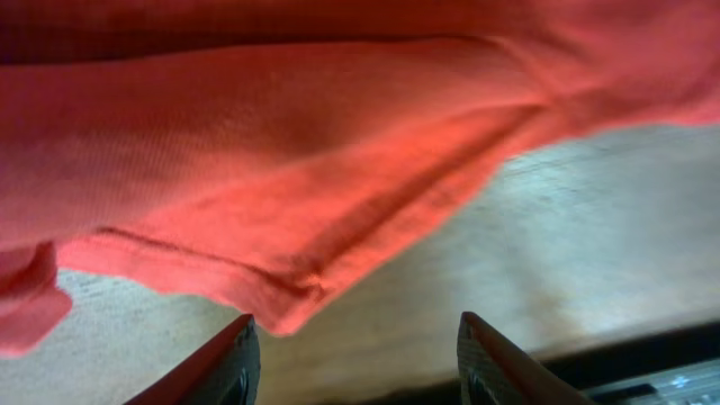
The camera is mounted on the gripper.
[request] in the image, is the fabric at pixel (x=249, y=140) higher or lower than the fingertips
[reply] higher
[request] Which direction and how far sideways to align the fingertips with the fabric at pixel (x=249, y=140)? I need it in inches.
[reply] left: 1.1in
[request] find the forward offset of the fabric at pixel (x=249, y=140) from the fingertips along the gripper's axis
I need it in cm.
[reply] about 2.2cm
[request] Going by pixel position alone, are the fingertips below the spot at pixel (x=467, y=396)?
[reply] no
